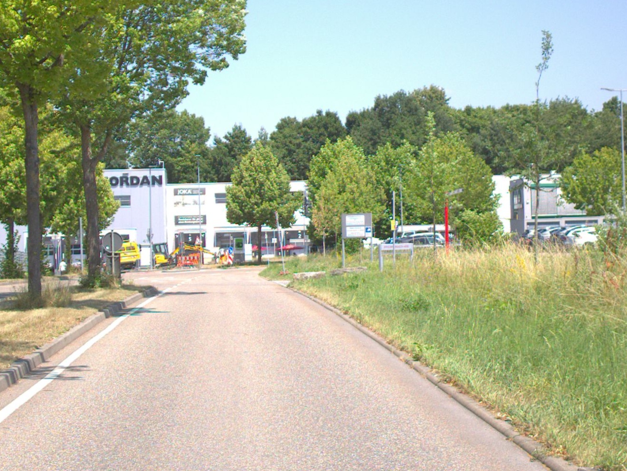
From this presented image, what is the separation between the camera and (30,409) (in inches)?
535

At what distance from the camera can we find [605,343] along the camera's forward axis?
50.2ft

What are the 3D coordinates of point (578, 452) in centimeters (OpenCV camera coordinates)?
(161, 131, 1003)

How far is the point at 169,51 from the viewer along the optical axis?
3880 cm

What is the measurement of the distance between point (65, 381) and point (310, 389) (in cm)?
261

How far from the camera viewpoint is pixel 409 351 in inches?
751

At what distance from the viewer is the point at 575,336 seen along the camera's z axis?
1587 centimetres

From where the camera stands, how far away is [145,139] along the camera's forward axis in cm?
4247

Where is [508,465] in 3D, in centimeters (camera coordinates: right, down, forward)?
(120, 141, 1013)

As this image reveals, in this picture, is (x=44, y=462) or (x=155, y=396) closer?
(x=44, y=462)

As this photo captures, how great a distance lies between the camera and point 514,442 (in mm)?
11242

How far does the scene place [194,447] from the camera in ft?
36.4

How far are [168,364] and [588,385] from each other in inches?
262

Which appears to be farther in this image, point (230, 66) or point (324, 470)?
point (230, 66)

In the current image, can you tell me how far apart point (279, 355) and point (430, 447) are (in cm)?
807

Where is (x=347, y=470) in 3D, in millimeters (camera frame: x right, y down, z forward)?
(208, 1412, 9952)

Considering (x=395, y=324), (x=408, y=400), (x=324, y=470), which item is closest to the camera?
(x=324, y=470)

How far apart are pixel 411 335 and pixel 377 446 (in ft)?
29.3

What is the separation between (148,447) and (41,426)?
1670 millimetres

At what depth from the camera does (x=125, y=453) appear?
1089 cm

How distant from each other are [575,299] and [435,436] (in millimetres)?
8495

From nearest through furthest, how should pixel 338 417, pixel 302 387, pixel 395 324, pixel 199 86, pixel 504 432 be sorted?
pixel 504 432 → pixel 338 417 → pixel 302 387 → pixel 395 324 → pixel 199 86
